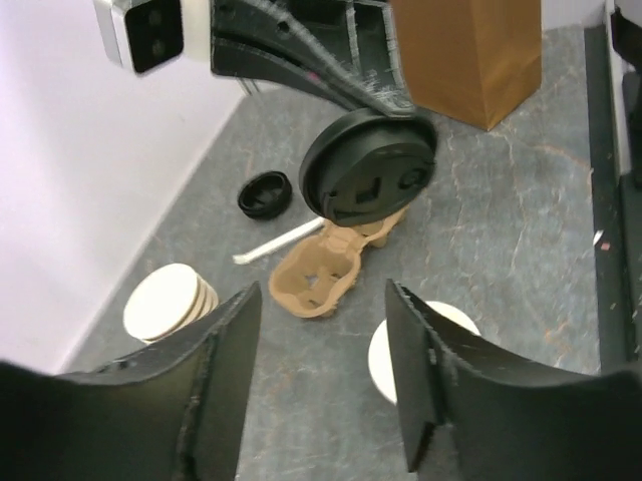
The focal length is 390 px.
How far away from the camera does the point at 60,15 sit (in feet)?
2.061

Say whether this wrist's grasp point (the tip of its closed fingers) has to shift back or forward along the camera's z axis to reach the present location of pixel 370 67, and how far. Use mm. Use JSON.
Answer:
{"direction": "forward", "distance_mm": 63}

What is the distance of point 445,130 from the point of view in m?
0.585

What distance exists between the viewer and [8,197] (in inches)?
22.36

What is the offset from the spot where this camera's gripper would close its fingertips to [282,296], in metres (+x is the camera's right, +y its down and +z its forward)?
(-0.050, 0.045, 0.311)

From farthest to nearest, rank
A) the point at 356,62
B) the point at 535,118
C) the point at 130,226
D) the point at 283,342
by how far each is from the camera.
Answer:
the point at 130,226, the point at 535,118, the point at 283,342, the point at 356,62

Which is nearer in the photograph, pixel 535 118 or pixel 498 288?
pixel 498 288

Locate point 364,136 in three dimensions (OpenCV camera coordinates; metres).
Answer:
(0.019, -0.054, 0.203)

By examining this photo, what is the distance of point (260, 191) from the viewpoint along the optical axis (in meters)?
0.653

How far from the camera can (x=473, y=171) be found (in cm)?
51.5

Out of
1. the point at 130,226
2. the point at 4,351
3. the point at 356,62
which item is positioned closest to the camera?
the point at 356,62

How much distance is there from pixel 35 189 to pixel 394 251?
0.550 meters

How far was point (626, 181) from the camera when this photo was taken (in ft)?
1.375

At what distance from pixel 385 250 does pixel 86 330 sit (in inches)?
20.42

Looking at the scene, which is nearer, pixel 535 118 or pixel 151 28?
pixel 151 28

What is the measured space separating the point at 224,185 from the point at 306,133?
0.184 meters

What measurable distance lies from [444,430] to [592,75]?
2.080ft

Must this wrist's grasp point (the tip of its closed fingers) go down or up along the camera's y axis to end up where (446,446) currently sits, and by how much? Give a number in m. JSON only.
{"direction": "down", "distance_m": 0.019}

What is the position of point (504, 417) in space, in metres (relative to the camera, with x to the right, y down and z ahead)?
(0.023, 0.023, 0.051)

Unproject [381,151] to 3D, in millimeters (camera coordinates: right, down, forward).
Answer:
(28, -47, 203)

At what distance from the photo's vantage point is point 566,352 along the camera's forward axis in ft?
1.138

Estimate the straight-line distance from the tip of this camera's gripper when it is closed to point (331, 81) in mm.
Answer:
125

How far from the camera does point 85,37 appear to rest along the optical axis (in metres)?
0.661

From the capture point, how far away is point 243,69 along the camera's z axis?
235 mm

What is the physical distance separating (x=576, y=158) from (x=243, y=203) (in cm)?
46.3

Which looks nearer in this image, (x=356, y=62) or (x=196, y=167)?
(x=356, y=62)

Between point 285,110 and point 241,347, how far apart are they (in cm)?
77.8
